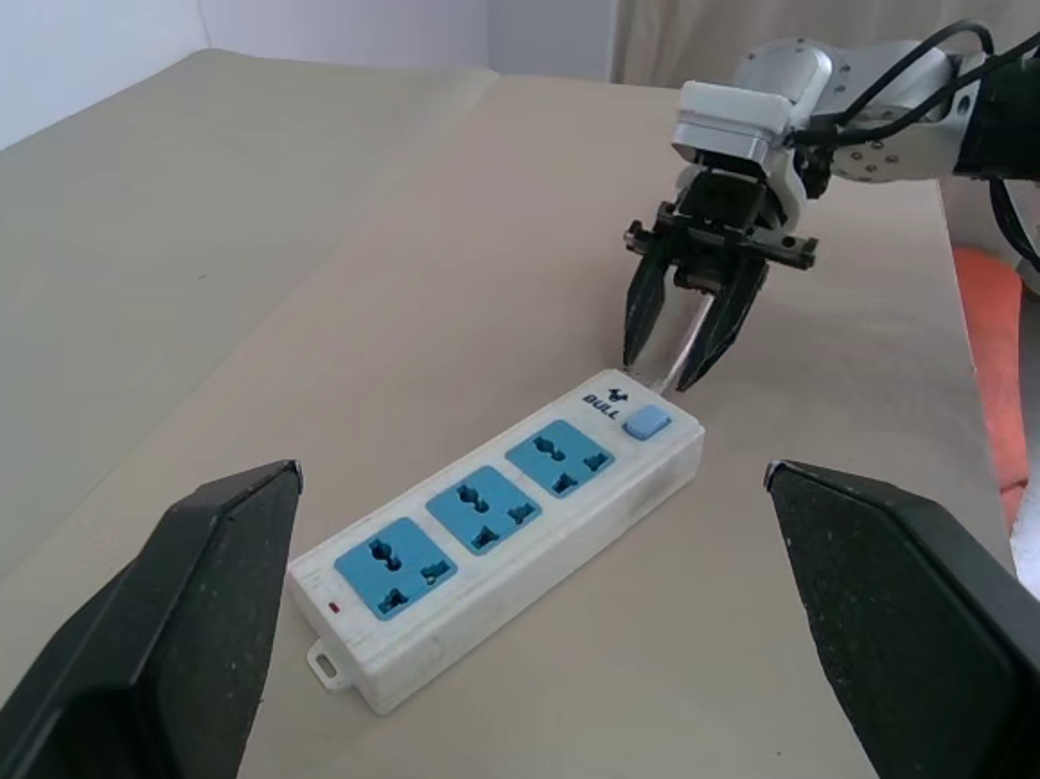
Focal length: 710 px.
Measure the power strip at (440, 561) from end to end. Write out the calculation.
Real size ~ 18.7 cm
Edge pixels: (310, 660), (657, 399)
Apparent size = sqrt((657 - 310)**2 + (660 - 399)**2) = 434 px
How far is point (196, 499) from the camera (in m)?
0.083
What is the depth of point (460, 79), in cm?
79.6
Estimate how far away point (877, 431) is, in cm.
35.2
